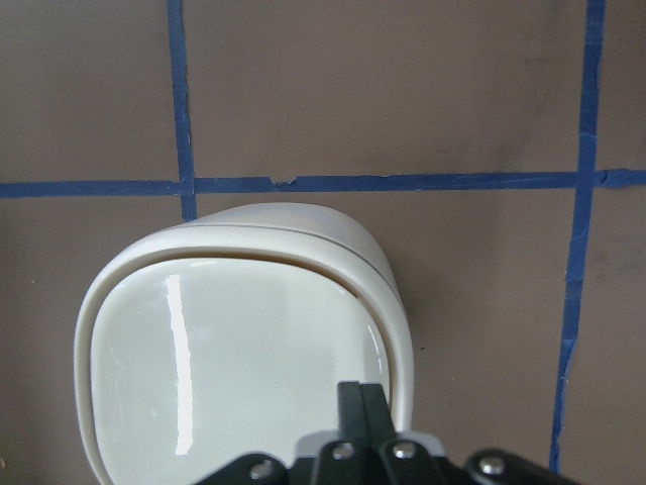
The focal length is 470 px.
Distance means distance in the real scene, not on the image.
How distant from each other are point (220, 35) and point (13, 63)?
0.132 m

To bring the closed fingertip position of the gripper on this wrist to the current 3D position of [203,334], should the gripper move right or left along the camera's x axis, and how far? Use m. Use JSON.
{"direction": "left", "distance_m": 0.056}

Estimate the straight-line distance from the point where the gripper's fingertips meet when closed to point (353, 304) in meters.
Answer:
0.038

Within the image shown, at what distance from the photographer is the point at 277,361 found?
6.58 inches

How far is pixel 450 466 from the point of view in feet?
0.376

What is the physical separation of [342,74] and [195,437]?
0.679 ft

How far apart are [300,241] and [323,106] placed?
0.466 ft

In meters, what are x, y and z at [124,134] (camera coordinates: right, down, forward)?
(-0.128, -0.065, 0.291)

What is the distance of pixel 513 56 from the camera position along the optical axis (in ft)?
0.871

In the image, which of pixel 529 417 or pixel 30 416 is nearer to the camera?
pixel 529 417

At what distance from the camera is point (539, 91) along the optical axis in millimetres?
268

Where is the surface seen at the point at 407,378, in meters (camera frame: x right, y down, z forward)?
(0.028, 0.051, 0.170)

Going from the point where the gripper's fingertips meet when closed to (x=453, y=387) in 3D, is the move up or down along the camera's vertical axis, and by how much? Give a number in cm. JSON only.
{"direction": "down", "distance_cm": 3.8}

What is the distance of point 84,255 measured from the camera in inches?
12.21

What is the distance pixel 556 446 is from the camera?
0.311 m

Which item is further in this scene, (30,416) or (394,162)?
(30,416)

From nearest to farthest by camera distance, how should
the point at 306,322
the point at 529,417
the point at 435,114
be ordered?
the point at 306,322 < the point at 435,114 < the point at 529,417

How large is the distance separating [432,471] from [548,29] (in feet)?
0.825

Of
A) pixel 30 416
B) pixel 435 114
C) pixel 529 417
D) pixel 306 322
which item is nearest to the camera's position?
pixel 306 322

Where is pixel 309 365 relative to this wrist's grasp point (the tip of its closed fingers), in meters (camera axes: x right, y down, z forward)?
(-0.018, -0.015, 0.007)

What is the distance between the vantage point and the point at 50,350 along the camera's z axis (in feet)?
1.076

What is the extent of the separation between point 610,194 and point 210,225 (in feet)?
0.777

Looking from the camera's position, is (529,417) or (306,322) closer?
(306,322)

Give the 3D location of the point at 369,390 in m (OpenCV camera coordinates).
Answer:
(0.013, 0.048, 0.150)

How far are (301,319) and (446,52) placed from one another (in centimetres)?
18.8

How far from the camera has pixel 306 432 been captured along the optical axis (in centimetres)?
17.2

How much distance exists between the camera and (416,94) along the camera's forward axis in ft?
0.899
